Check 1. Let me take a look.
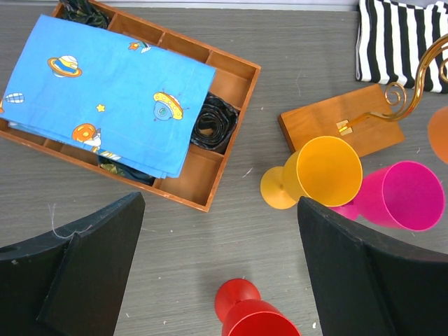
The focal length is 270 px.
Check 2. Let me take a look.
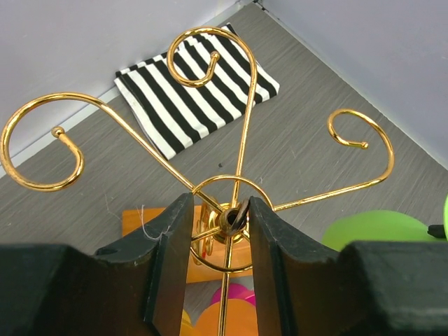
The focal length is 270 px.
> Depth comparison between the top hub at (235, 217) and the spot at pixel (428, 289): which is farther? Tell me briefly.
The top hub at (235, 217) sits farther back.
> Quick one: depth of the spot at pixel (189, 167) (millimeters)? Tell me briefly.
Its depth is about 499 millimeters.
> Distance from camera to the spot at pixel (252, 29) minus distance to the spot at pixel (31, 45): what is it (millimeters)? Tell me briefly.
It's 279 millimeters deeper.
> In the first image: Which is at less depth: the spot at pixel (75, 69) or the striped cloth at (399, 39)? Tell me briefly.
The closer one is the spot at pixel (75, 69).
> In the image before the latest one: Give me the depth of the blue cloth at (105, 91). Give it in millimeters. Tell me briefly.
Roughly 395 millimeters.
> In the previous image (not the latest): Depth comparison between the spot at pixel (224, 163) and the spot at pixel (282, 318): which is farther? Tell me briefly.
The more distant is the spot at pixel (224, 163).
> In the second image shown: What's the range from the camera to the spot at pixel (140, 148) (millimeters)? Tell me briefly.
About 494 millimeters.
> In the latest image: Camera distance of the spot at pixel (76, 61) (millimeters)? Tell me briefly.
Approximately 424 millimeters.
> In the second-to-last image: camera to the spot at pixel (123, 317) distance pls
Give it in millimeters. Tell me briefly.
Estimated at 407 millimeters.
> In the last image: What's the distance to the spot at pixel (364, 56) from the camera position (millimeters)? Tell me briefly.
Roughly 625 millimeters from the viewpoint.
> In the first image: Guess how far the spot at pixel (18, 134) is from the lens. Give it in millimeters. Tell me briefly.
The spot at pixel (18, 134) sits about 408 millimeters away.
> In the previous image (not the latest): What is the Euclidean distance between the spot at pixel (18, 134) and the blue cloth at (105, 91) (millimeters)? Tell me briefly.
They're about 151 millimeters apart.
